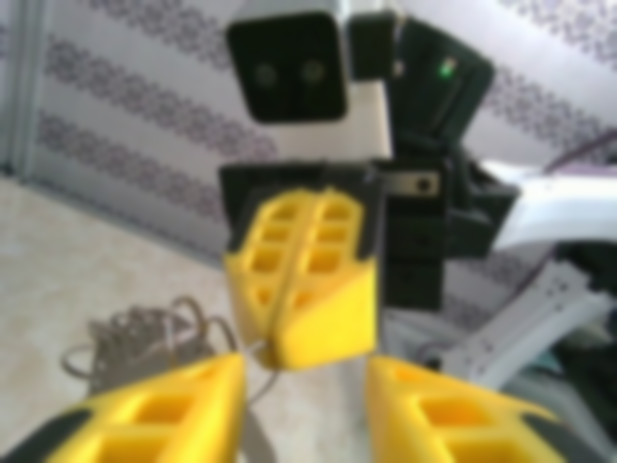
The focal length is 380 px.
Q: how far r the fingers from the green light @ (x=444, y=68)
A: about 7.2 in
